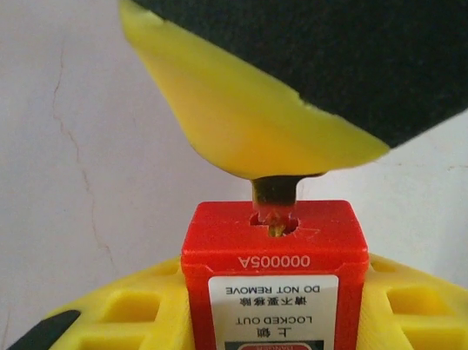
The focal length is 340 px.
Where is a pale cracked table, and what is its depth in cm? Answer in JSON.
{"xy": [62, 109], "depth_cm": 30.0}
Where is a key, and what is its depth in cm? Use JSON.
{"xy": [277, 194], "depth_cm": 7.2}
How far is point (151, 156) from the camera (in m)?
0.25
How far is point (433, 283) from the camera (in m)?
0.07
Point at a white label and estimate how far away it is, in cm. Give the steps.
Position in the image: (273, 308)
Opposite edges: (212, 314), (336, 314)
Size in pixels = 336 − 212 = 124 px
Actual size ≈ 2.6 cm
Depth = focal length × actual size / size in pixels = 340 × 2.6 / 124 = 7.1 cm
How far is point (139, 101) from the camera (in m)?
0.27
